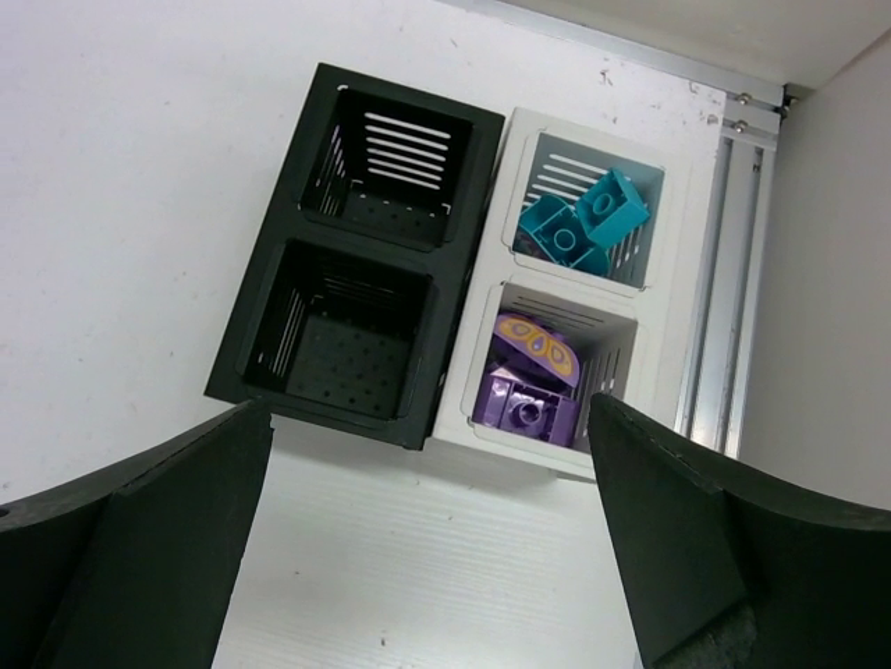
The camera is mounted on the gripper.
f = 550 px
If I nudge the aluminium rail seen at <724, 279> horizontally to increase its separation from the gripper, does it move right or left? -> right
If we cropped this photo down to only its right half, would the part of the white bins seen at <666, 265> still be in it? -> yes
